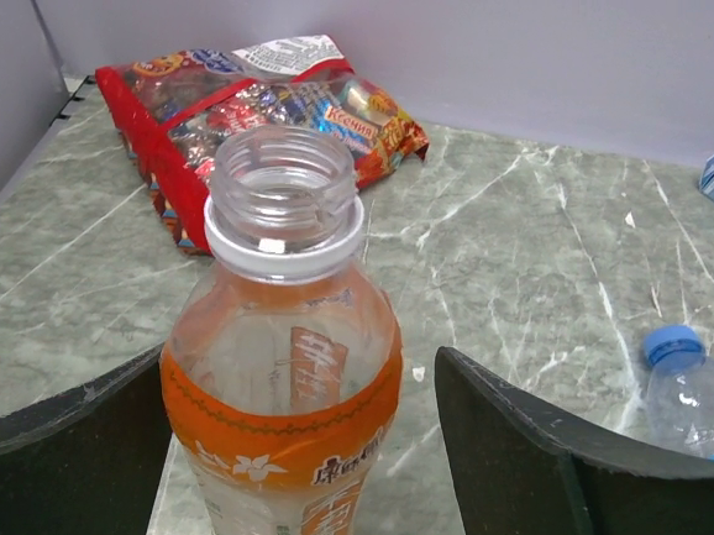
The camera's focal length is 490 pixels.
Looking down the gripper's axis, how far ahead of the tips is the blue cap seen at x=671, y=339 in centimetres?

9.7cm

Identify whether the blue cap seen at x=671, y=339 is left or right of the gripper in the image.

Right

Lateral offset, tool tip to the bottle seen at x=282, y=363 in centimetres?

0.4cm to the left

What distance is the bottle seen at x=282, y=363 from the camera at in centimetres?

11.0cm

